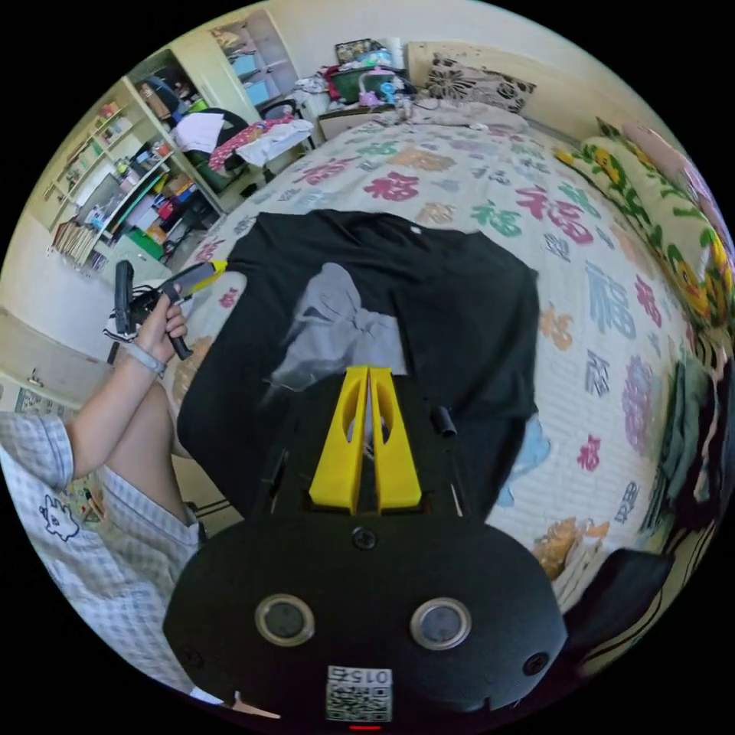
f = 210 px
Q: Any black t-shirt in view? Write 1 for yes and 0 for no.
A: 1
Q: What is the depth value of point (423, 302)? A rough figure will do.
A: Around 311 millimeters.
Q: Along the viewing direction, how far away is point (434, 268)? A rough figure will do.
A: Point (434, 268) sits about 323 millimeters away.
